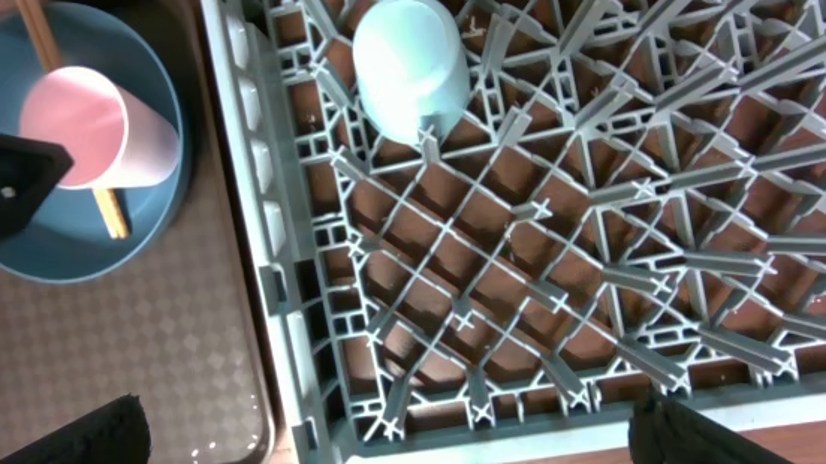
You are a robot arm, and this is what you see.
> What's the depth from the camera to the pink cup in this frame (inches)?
roughly 12.6 inches
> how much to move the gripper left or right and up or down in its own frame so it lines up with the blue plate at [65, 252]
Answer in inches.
10.0 inches left and 3.4 inches down
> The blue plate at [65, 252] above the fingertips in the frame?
yes
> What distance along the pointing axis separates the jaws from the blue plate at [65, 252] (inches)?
roughly 11.1 inches
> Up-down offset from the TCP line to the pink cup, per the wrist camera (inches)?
1.0 inches up
